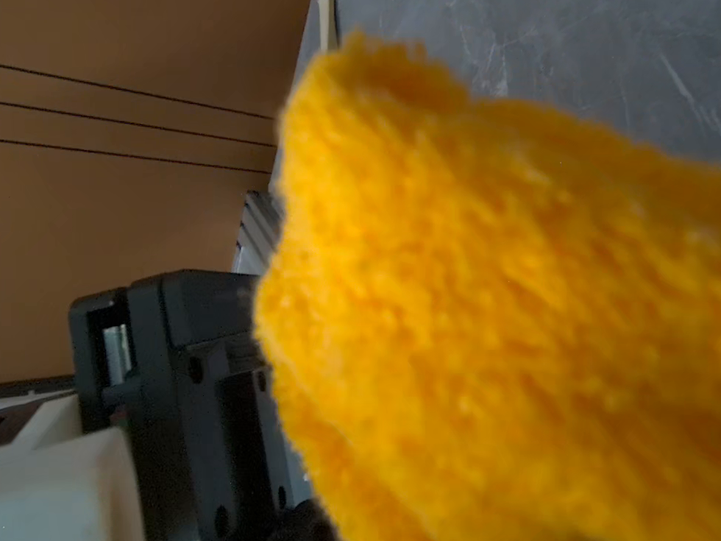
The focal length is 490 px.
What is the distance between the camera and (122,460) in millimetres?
96

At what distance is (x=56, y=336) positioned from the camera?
0.73 m

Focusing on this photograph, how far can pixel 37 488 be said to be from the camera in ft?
0.27

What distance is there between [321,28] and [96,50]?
0.769 feet

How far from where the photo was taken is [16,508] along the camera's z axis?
80 mm

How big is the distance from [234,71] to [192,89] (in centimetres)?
5.2

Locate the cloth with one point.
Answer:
(606,343)

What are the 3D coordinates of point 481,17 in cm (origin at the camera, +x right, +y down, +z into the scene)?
(8.8, -17.1, 33.9)

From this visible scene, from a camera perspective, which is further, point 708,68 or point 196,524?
point 708,68

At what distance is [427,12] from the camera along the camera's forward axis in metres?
0.39

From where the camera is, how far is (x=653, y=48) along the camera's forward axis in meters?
0.23

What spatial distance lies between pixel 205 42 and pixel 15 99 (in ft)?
0.62

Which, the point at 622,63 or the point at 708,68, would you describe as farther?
the point at 622,63

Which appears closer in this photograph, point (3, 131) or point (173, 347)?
point (173, 347)

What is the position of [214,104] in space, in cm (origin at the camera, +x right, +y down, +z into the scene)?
(-17.0, -19.1, 64.2)

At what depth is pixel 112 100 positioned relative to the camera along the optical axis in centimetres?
60.5

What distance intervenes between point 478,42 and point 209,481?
0.31 metres

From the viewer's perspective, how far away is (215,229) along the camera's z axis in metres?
0.74
